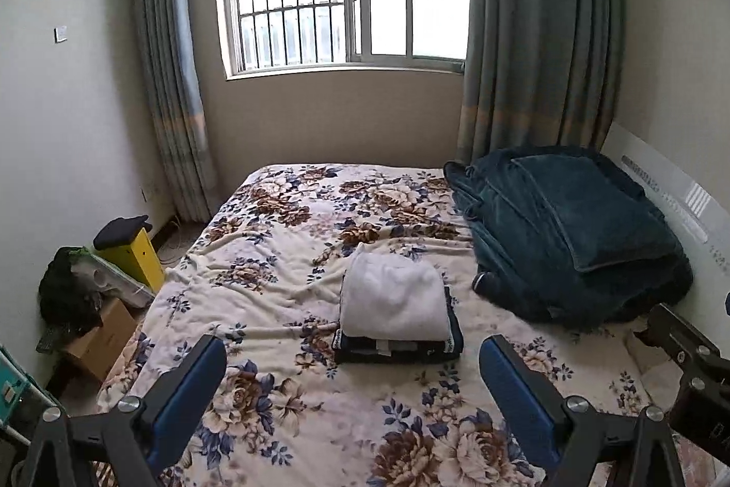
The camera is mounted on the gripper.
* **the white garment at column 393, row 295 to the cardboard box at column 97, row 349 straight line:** 138.0 centimeters
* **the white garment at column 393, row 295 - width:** 25.5 centimeters
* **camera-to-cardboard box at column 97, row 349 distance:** 102.7 centimeters
